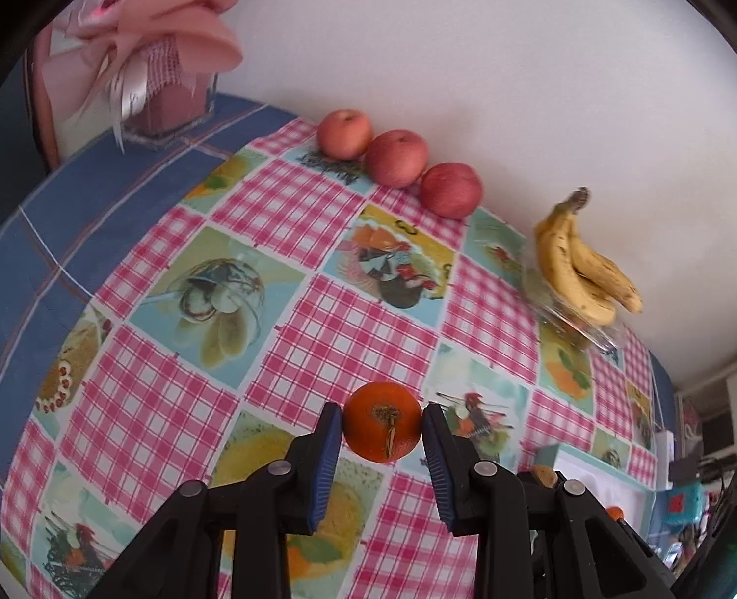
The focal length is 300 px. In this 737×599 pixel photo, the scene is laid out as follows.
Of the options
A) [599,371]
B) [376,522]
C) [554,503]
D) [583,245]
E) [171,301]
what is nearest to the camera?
[554,503]

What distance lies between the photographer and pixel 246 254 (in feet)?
0.818

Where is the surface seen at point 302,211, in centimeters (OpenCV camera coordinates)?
(-6.7, -8.9, 28.9)

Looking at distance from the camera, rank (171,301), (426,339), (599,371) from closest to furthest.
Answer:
1. (171,301)
2. (426,339)
3. (599,371)

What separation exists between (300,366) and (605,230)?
46.3 centimetres

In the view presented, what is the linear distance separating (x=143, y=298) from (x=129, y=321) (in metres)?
0.023

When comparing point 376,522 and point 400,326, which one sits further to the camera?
point 400,326

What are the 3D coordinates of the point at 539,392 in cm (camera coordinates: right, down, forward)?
(18.1, 9.4, 27.0)

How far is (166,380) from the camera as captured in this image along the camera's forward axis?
177 millimetres

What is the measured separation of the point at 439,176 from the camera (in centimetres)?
32.9

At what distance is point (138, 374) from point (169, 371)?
0.090ft

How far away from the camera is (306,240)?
10.77 inches

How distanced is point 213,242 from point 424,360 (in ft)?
0.712

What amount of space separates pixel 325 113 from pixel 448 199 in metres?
0.238

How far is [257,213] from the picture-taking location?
0.896 ft

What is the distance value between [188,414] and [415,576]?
208mm

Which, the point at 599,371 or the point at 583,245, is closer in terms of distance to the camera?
the point at 583,245

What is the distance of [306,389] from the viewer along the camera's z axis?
0.210 metres

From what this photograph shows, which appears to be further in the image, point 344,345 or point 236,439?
point 344,345

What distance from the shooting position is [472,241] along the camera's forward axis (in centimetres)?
36.6

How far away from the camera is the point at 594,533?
4.1 centimetres

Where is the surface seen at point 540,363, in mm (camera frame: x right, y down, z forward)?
(190, 67, 289)

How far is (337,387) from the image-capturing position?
0.715ft
